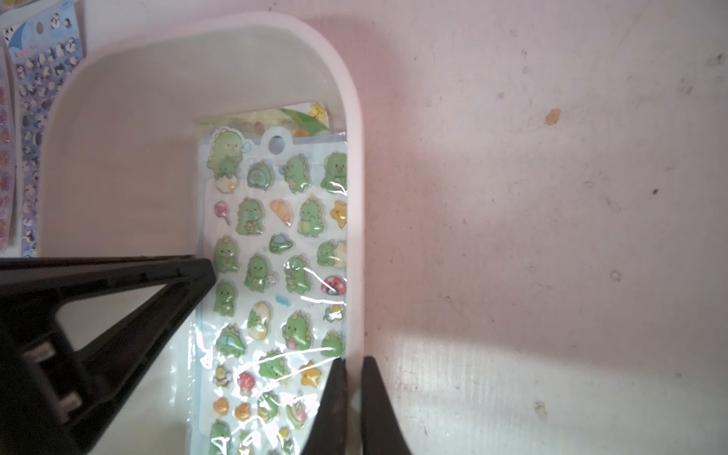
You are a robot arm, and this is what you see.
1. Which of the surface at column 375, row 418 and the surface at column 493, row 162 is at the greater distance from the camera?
The surface at column 493, row 162.
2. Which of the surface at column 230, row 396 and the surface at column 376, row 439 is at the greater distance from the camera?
The surface at column 230, row 396.
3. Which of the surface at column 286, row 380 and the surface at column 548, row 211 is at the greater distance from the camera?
The surface at column 286, row 380.
